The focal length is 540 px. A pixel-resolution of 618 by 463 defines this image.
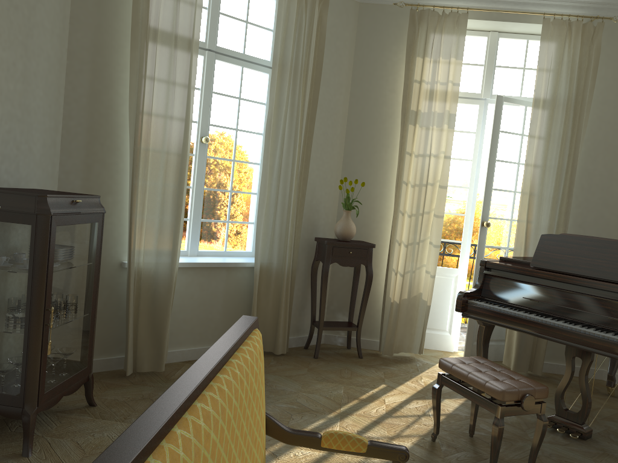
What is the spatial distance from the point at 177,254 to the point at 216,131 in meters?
1.34

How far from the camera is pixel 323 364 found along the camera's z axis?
4.88m

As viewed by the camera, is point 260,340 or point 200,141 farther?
point 200,141

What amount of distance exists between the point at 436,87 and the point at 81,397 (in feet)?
13.3

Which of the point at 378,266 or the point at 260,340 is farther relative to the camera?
the point at 378,266

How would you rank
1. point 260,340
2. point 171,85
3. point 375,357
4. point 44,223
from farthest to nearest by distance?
point 375,357
point 171,85
point 44,223
point 260,340

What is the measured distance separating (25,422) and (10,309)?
23.9 inches

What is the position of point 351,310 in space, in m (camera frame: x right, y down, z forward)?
(0.43, 0.79, 5.38)

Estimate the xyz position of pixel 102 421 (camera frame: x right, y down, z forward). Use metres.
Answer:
(-1.28, 1.18, 3.31)

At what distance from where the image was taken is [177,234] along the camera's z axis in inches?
162

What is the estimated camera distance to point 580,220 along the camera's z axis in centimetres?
526

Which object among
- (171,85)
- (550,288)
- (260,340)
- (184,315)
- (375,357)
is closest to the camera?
(260,340)

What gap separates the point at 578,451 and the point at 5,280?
12.1 ft

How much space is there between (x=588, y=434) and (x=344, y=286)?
2529mm

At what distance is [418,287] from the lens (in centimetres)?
538

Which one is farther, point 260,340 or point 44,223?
point 44,223

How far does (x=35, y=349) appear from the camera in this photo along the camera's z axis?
9.29 ft

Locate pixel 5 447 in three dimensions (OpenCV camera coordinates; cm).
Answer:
(-164, 117, 289)

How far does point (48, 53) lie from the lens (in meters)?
3.53

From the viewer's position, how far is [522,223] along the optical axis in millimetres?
5150

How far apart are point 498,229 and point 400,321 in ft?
4.51

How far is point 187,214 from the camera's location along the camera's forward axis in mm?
4801

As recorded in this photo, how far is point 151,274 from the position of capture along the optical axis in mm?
4136
